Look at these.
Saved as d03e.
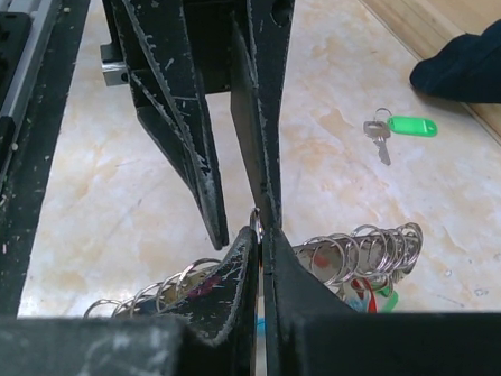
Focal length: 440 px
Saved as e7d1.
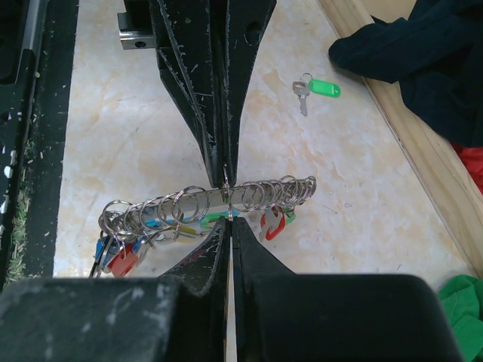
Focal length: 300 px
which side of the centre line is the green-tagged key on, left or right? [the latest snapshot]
Right.
